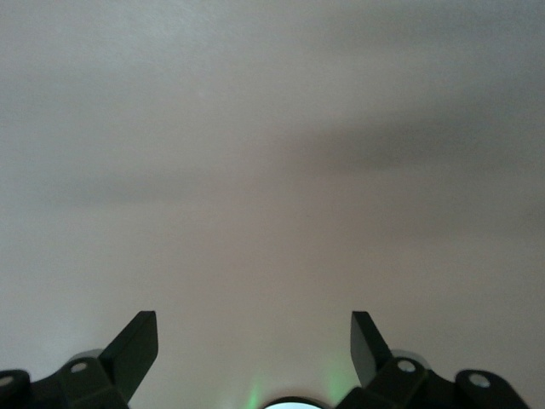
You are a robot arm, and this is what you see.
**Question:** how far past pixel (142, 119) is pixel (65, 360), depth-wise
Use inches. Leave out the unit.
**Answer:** 8.1

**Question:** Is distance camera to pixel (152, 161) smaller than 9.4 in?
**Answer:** No.

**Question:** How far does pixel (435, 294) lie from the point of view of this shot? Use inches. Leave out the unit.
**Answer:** 16.3

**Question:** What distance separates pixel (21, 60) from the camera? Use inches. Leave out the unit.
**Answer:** 12.7

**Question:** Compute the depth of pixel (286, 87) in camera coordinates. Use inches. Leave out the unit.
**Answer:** 12.3

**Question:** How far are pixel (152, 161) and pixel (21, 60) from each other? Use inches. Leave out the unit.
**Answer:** 6.1

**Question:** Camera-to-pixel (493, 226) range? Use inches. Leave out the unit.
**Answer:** 14.2

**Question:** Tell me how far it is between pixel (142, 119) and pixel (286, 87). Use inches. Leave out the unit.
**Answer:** 6.0

